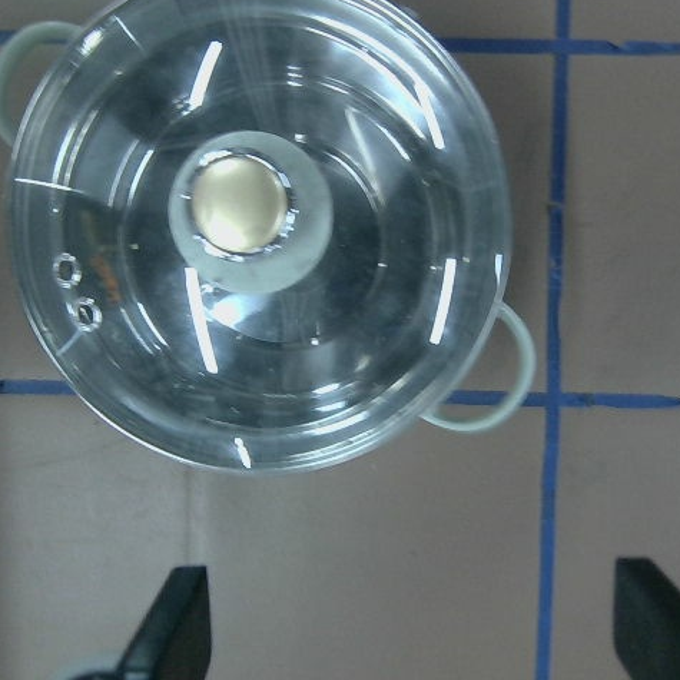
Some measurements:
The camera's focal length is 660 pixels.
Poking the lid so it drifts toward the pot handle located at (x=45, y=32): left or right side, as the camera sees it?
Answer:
Right
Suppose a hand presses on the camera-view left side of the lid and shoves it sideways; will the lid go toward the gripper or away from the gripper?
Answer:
Toward the gripper
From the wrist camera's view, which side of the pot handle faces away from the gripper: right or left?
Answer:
Left
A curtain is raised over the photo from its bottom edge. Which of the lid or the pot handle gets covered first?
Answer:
The lid
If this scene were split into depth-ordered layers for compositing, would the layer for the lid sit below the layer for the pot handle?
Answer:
No
